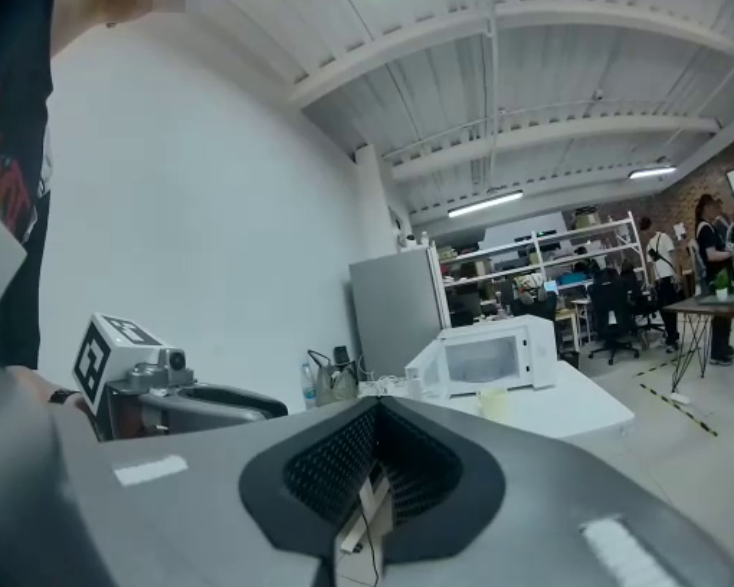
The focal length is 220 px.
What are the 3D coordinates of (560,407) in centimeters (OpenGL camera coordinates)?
(60.1, -36.4, -48.8)

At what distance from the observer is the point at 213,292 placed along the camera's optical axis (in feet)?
2.274

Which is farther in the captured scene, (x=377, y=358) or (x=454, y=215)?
(x=454, y=215)

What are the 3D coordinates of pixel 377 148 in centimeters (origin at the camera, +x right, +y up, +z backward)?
(10.4, 163.0, -218.1)

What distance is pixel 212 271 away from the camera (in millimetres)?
702

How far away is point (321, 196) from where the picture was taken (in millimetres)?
1463

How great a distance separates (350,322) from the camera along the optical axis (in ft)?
4.801

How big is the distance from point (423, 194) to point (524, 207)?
6.744ft

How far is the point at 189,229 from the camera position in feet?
2.091

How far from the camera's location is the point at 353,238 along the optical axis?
177.0 centimetres

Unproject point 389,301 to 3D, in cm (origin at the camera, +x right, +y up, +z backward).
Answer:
(13.1, -4.7, -127.6)

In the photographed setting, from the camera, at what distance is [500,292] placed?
2804 millimetres

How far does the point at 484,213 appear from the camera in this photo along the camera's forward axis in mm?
3758

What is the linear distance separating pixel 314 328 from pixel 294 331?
0.475 feet

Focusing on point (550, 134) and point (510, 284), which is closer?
point (550, 134)

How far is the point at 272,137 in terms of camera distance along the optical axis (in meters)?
1.085

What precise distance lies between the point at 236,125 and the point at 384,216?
1.407m

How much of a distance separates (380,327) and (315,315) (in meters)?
0.384

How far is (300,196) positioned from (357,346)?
1.044 meters

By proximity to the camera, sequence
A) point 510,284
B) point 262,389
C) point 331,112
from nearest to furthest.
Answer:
point 262,389
point 331,112
point 510,284

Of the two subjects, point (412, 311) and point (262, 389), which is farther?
point (412, 311)

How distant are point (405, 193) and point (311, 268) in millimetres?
2696

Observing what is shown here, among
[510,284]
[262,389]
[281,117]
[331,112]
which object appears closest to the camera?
[262,389]
